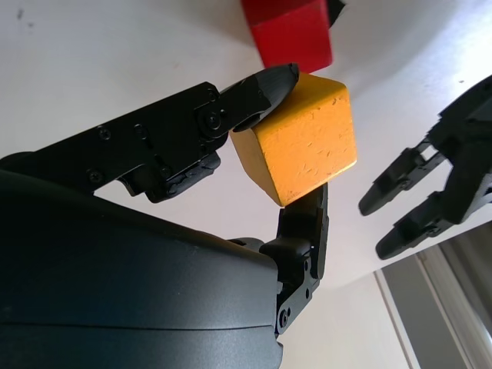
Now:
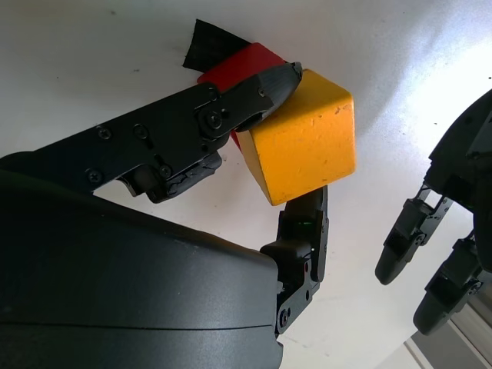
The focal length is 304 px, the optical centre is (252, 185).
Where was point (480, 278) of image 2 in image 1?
[439, 225]
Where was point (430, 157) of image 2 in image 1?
[440, 113]
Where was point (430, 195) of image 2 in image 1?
[428, 149]
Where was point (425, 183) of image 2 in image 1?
[428, 137]
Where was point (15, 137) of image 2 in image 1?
[66, 18]
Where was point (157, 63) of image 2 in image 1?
out of view
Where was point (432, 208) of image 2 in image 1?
[424, 160]
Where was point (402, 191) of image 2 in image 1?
[409, 140]
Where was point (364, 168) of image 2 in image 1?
[379, 111]
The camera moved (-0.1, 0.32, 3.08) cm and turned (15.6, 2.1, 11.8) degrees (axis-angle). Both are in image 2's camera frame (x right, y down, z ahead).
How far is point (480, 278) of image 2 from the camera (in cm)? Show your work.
Match in image 1: (439, 225)
Lens distortion: small
Corrected for the turn = (439, 225) rotated by (-15.6, -2.1, -11.8) degrees = (447, 271)
Parallax in x = 447 - 480 = -33 px
Pixels from centre = 447 - 252 = 195 px
Depth = (focal length * move right - pixels from centre * move ahead) / parallax = (304 * (-0.1) - 195 * 3.08) / (-33) = (-30.4 - 600.6) / (-33) = -631 / (-33) = 19.1 cm
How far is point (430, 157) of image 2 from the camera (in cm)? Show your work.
Match in image 1: (440, 113)
Lens distortion: small
Corrected for the turn = (440, 113) rotated by (-15.6, -2.1, -11.8) degrees = (408, 164)
Parallax in x = 408 - 430 = -22 px
Pixels from centre = 408 - 252 = 156 px
Depth = (focal length * move right - pixels from centre * move ahead) / parallax = (304 * (-0.1) - 156 * 3.08) / (-22) = (-30.4 - 480.48) / (-22) = -510.88 / (-22) = 23.2 cm
